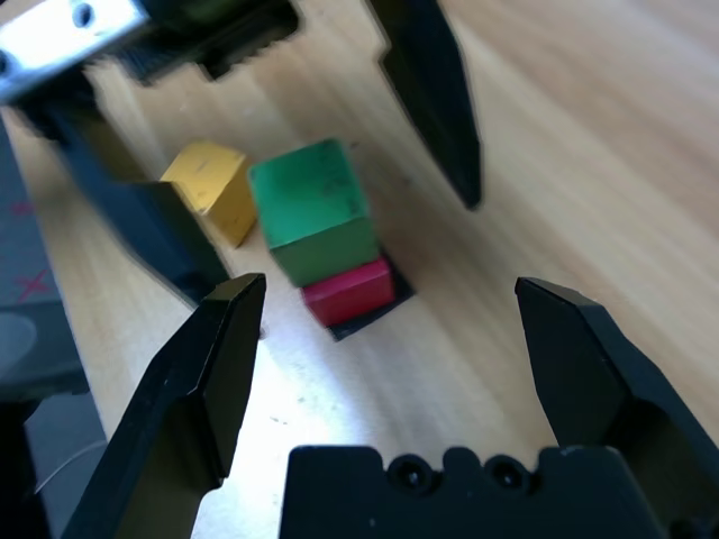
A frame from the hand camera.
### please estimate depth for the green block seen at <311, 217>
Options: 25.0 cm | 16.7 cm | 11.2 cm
16.7 cm

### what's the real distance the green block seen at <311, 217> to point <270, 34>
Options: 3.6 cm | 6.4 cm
6.4 cm

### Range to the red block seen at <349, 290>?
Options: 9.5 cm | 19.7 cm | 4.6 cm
19.7 cm

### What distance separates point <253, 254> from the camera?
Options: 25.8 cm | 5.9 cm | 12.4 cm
25.8 cm

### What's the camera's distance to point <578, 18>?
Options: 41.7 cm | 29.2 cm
29.2 cm

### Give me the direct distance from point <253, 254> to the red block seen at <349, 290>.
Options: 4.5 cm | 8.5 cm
8.5 cm

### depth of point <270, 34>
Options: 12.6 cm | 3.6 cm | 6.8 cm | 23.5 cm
12.6 cm

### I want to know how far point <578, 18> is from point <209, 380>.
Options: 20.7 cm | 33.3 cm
33.3 cm

